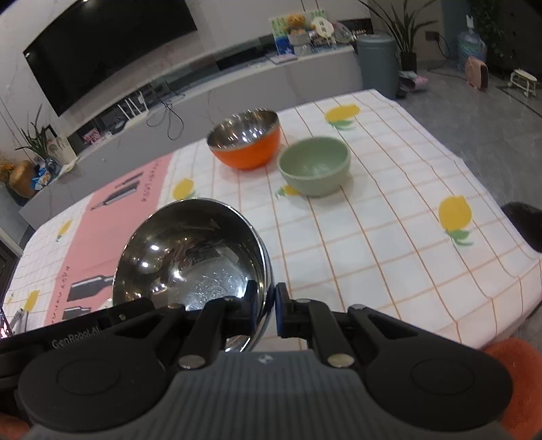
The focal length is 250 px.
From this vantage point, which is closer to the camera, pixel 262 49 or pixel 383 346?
pixel 383 346

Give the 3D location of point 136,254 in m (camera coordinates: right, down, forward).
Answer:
(-0.097, 0.019, 0.170)

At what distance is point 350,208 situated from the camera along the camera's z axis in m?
0.312

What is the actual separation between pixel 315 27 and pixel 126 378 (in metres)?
1.816

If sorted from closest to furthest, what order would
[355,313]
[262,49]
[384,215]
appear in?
[355,313] < [384,215] < [262,49]

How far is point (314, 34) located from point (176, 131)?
1.094m

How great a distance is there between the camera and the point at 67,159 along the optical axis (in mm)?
1547

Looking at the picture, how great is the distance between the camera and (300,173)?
1.179ft

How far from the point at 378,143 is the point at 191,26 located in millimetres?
1448

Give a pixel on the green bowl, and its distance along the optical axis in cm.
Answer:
(315,166), 36.0 cm

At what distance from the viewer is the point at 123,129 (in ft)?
4.667

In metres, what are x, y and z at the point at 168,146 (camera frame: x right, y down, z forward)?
(-0.644, -0.535, 1.515)

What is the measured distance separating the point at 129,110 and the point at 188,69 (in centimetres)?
50.0

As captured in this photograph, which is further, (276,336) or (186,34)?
(186,34)

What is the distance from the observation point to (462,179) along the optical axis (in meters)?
0.284

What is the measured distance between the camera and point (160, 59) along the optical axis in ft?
4.291

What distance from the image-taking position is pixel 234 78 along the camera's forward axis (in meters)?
1.348

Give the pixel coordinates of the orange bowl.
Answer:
(246, 140)

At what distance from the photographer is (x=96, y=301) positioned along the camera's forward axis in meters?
0.338
